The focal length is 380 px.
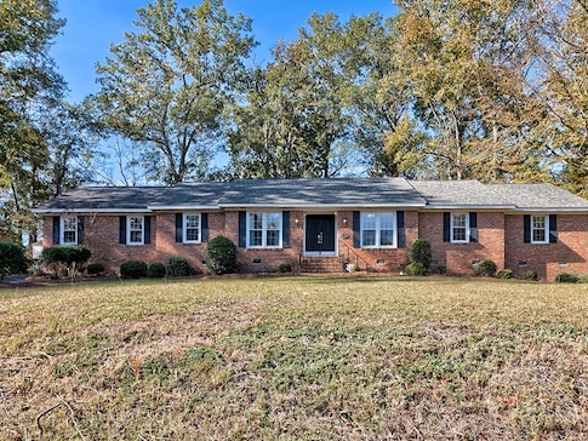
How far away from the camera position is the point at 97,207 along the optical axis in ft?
56.5

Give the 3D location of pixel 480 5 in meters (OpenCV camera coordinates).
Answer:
(10.25, -11.76, 20.78)

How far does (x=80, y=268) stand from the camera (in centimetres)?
1590

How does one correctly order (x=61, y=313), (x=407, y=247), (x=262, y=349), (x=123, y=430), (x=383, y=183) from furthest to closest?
(x=383, y=183) → (x=407, y=247) → (x=61, y=313) → (x=262, y=349) → (x=123, y=430)

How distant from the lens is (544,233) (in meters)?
15.8

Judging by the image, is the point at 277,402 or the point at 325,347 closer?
the point at 277,402

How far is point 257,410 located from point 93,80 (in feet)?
94.5

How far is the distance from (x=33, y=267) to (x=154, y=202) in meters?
5.84

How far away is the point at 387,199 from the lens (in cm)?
1548

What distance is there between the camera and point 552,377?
3.92 meters

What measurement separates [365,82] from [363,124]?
9.23 feet

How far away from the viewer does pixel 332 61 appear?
28.0 meters

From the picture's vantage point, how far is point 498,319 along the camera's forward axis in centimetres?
533

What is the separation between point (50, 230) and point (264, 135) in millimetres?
14944

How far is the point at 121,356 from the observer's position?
4613mm

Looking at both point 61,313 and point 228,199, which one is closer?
point 61,313

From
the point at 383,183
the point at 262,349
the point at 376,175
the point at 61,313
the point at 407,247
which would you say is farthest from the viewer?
the point at 376,175

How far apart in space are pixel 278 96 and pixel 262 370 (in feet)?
81.2

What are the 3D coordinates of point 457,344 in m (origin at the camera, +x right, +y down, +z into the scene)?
(2.01, 1.52, 4.54)

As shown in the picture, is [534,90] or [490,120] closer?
[534,90]

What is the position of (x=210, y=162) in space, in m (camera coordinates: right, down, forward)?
(-6.27, -4.33, 29.41)

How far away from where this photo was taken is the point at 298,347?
4.66 m

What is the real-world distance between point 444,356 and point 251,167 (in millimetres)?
26125
